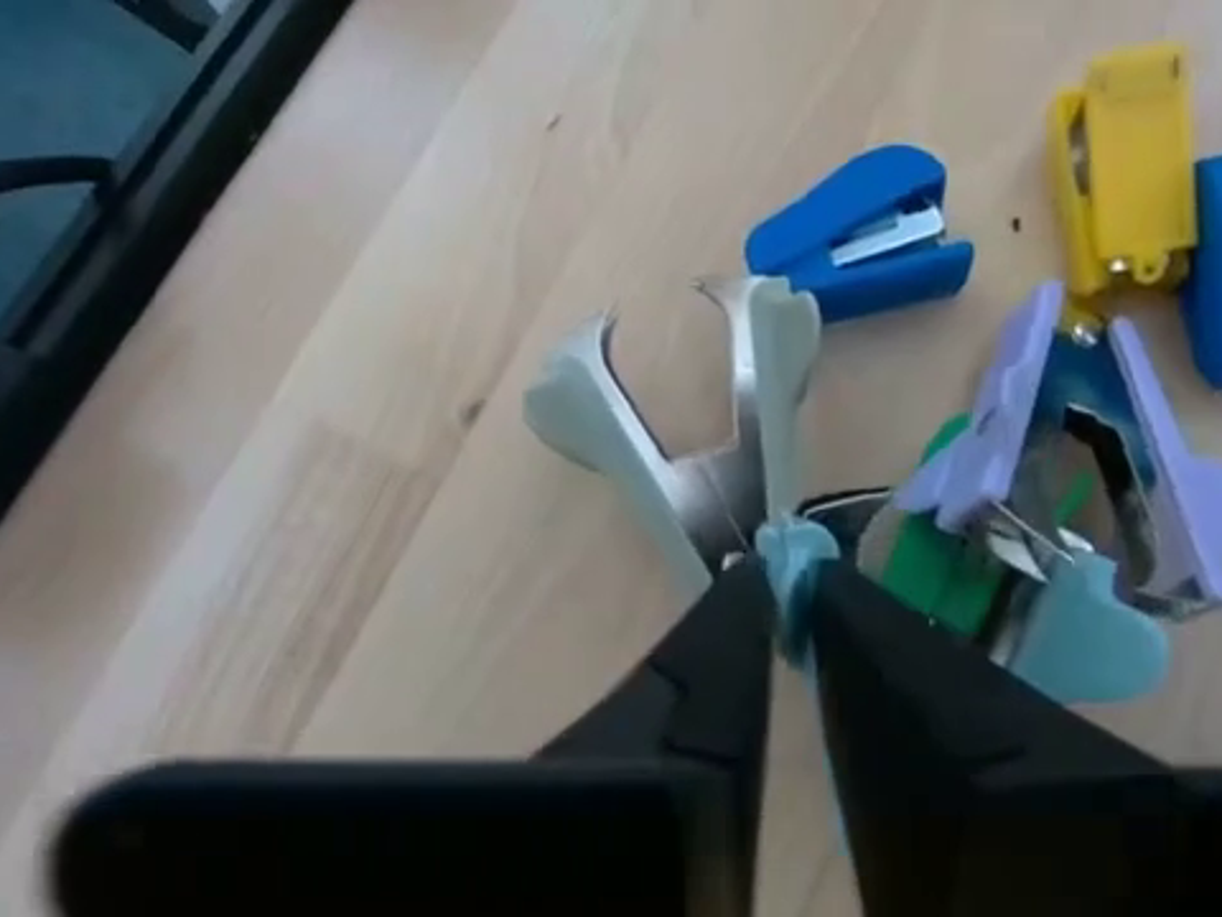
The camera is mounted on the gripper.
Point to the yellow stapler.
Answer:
<1123, 154>
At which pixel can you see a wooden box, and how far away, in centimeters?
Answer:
I'd need a view that shows the wooden box, and this one doesn't.
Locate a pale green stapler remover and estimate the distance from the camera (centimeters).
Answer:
<632, 457>, 12.9 centimetres
